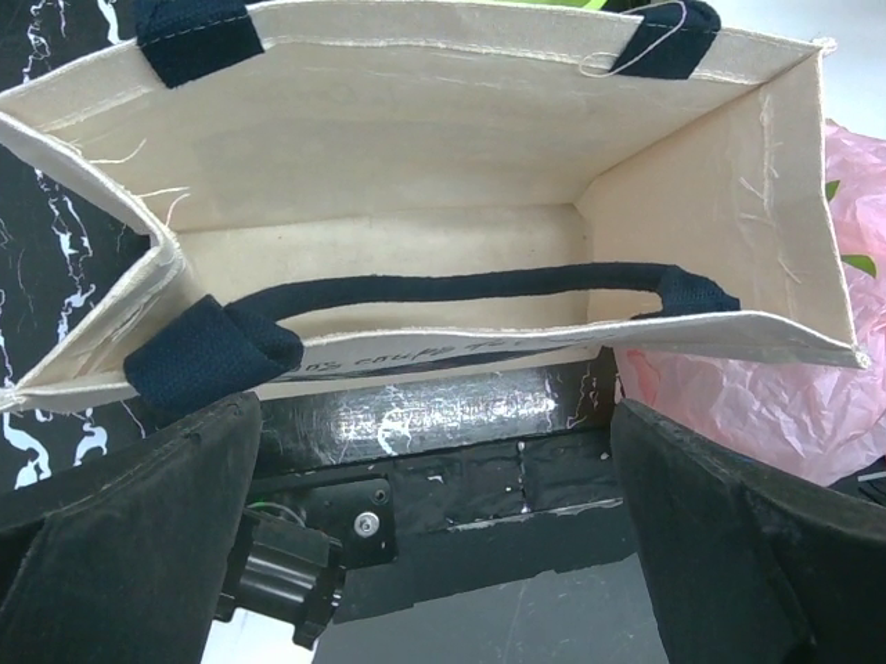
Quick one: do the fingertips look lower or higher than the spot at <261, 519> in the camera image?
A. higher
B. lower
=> A
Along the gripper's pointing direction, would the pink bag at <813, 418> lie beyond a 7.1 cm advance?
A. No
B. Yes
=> B
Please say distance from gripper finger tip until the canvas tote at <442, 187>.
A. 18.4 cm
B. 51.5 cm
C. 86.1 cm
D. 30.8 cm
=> D
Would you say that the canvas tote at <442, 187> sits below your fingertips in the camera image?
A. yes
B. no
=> B
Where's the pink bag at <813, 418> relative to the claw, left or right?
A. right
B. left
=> A
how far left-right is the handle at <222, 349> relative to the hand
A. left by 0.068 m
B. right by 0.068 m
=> A
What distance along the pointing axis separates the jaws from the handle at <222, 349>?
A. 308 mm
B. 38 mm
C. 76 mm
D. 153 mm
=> B
